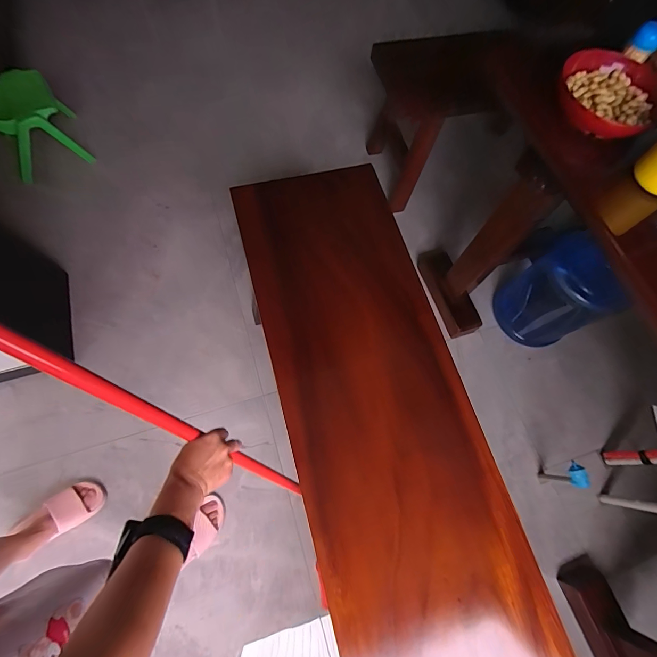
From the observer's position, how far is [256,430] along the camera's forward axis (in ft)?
3.678

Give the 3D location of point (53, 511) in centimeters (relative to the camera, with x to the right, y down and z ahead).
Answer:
(-76.5, 50.9, 96.8)

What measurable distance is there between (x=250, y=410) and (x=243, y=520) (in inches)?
12.50

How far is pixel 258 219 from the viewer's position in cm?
93.3

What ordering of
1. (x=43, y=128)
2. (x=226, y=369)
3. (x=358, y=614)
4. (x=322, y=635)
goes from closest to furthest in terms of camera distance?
(x=358, y=614) < (x=322, y=635) < (x=226, y=369) < (x=43, y=128)

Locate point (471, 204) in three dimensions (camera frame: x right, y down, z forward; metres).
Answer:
(0.683, -0.592, 1.663)

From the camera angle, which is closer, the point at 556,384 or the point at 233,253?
the point at 556,384

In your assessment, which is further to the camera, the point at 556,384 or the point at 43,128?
the point at 43,128

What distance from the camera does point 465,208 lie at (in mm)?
1675

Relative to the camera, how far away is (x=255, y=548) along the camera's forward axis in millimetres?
971

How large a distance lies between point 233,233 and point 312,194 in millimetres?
687

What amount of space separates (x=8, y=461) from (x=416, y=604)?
1.231 meters

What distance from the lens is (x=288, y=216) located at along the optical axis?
3.057 ft

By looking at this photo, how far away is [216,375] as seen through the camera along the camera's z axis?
1211 mm

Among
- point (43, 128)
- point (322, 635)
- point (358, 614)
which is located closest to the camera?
point (358, 614)

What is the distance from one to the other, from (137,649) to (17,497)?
107.6 cm

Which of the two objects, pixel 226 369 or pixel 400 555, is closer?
pixel 400 555

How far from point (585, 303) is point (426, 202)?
86.3 centimetres

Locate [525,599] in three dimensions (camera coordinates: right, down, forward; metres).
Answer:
(0.350, 0.481, 0.617)

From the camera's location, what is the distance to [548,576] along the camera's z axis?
1.013 metres

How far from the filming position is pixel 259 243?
95.1 centimetres

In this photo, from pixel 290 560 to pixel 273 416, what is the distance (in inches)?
15.80

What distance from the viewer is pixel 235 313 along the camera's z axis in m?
1.335
